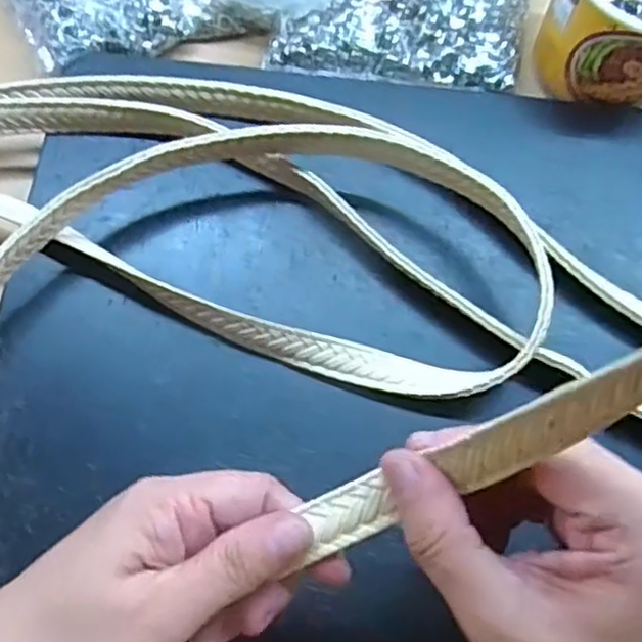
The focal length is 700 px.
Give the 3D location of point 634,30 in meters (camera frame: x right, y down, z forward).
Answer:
(0.149, -0.140, 0.351)

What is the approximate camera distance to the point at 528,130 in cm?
38.9

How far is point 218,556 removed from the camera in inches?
9.00

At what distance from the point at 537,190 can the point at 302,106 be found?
0.423 feet

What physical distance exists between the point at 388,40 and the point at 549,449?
278mm

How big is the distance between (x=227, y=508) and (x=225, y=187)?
18.2 cm

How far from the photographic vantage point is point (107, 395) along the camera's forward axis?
31.8 cm

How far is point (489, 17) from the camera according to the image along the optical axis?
1.338 ft

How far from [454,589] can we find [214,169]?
0.24 meters

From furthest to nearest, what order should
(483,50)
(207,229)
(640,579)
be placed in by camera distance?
(483,50), (207,229), (640,579)

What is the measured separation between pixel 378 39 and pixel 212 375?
0.22m

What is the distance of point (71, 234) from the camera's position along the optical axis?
12.92 inches

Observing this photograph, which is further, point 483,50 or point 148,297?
point 483,50

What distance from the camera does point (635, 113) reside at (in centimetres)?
40.4

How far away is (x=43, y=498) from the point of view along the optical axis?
297mm

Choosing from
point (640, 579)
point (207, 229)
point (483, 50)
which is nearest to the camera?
point (640, 579)

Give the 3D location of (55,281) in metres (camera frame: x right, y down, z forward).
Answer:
(-0.132, -0.019, 0.337)

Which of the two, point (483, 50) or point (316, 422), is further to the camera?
point (483, 50)

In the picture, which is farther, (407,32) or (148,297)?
(407,32)

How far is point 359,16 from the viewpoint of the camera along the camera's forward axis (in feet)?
1.31

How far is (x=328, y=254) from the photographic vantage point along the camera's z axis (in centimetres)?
35.2

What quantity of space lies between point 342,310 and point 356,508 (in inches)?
4.92

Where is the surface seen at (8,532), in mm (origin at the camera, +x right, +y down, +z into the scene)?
(-134, 90, 290)
